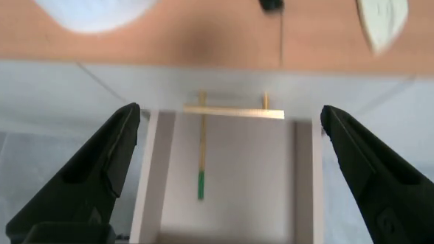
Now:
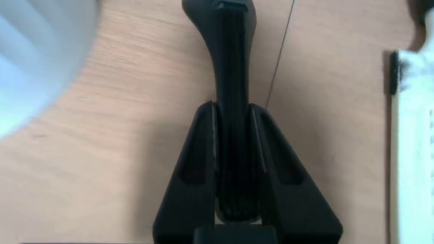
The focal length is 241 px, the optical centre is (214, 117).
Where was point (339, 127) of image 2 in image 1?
out of view
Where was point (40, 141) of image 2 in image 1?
[155, 21]
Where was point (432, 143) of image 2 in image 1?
out of view
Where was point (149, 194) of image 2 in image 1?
[226, 33]
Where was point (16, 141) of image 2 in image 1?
[142, 25]
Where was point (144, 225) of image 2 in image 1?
[229, 48]
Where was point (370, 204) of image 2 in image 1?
[348, 11]
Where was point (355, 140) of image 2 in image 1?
out of view
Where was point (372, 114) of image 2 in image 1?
out of view
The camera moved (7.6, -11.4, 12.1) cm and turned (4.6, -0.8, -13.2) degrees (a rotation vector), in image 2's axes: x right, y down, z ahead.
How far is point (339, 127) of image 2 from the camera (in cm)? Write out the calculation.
Match in image 1: out of view, so can't triangulate
Estimated depth ≈ 16.3 cm
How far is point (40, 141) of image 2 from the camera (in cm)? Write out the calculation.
Match in image 1: (155, 21)
Lens distortion: small
With the camera's turn undone = (155, 21) rotated by (-4.6, 0.8, 13.2) degrees = (181, 33)
Parallax in x = 181 - 40 = 141 px
Pixels from centre = 181 - 214 = -33 px
Depth = (focal length × move right - pixels from centre × move ahead) / parallax = (241 × 7.6 - (-33) × 12.1) / 141 = (1831.6 - (-399.3)) / 141 = 2230.9 / 141 = 15.8 cm
